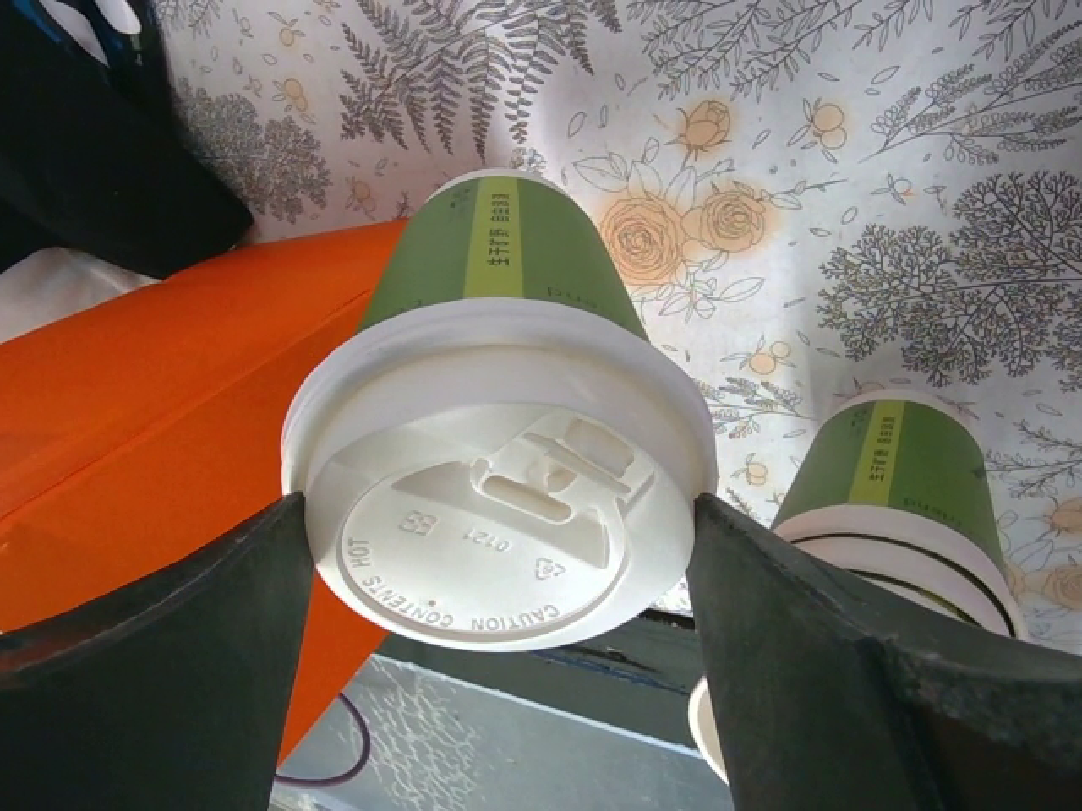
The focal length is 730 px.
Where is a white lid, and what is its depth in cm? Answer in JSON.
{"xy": [499, 446], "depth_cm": 12.5}
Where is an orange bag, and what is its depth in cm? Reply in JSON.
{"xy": [66, 457], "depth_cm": 19.6}
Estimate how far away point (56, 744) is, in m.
0.062
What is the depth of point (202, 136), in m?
0.418
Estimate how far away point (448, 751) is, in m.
0.687
